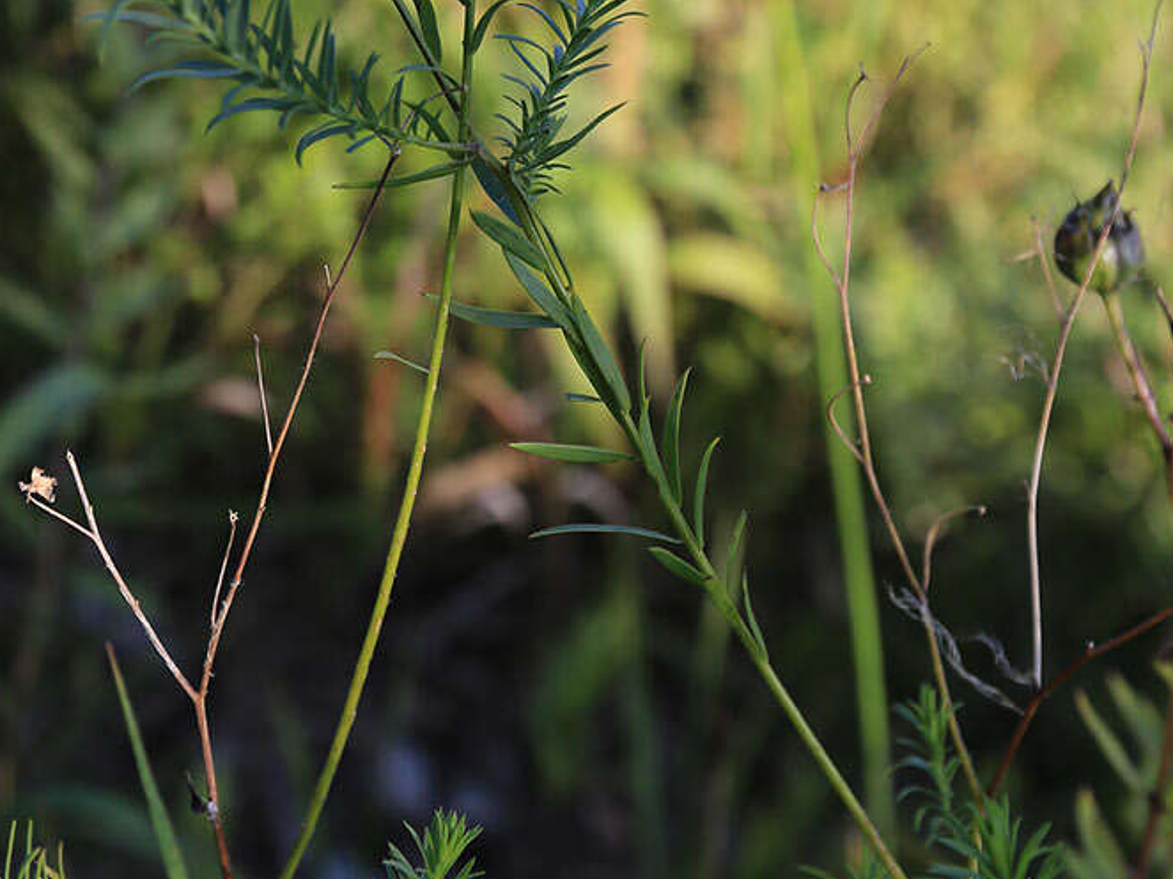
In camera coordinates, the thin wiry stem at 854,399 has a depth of 35.1 cm.
